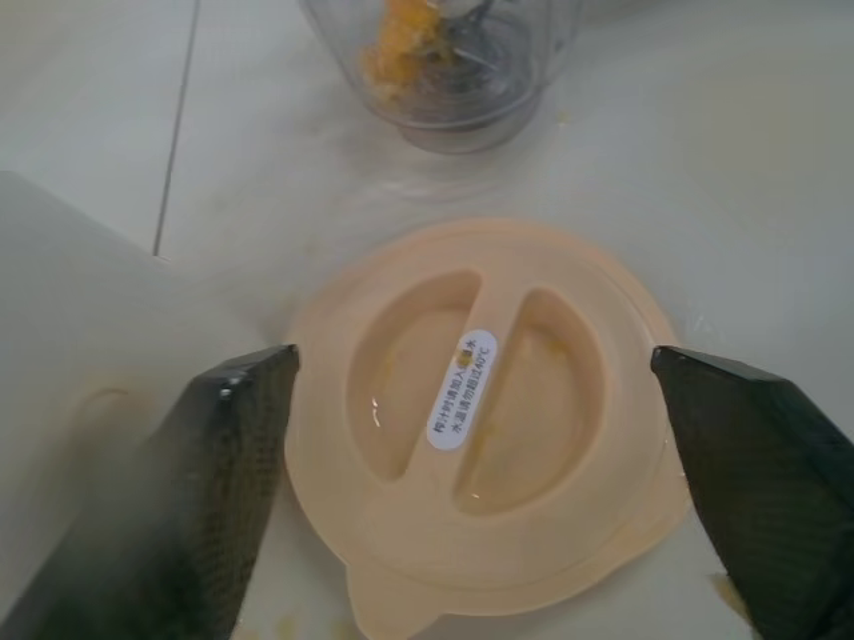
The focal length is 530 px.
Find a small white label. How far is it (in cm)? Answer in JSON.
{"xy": [451, 416], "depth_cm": 15.4}
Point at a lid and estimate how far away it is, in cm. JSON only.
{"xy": [482, 454], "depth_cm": 15.8}
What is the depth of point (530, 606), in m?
0.132
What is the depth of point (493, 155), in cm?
22.7
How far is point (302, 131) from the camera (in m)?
0.262
